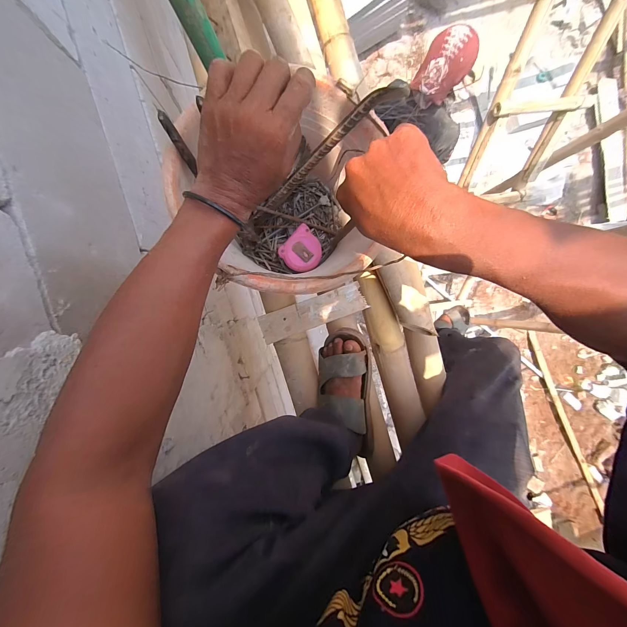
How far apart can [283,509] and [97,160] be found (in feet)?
1.64

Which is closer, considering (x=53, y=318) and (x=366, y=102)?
(x=53, y=318)

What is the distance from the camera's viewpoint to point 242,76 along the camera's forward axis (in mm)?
222

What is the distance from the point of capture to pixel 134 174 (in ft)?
1.64

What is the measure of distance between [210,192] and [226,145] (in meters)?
0.04

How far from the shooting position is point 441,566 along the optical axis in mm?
281

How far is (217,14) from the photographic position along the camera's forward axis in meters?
0.49

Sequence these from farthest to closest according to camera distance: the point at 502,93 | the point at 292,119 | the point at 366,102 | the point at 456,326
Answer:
1. the point at 502,93
2. the point at 456,326
3. the point at 366,102
4. the point at 292,119

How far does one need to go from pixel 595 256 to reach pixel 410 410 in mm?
413

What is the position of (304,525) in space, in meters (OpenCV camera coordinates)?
(-0.008, 0.198, 0.271)

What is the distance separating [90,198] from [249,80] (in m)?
0.27

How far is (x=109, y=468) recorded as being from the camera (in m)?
0.17

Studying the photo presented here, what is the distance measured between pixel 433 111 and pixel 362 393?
127.4cm

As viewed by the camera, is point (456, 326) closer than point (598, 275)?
No

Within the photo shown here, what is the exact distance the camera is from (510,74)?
48.57 inches

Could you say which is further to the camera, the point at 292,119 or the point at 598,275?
the point at 292,119

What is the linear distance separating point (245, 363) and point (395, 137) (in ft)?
2.32

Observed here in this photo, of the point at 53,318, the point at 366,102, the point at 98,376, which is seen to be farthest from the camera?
the point at 366,102

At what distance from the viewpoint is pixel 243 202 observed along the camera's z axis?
0.26 meters

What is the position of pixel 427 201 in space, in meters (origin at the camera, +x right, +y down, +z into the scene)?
(0.079, -0.078, 0.201)

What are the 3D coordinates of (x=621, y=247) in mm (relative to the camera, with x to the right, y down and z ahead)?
(201, -43, 190)

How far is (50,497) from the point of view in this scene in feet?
0.50

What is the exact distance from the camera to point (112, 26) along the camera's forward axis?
58.5cm
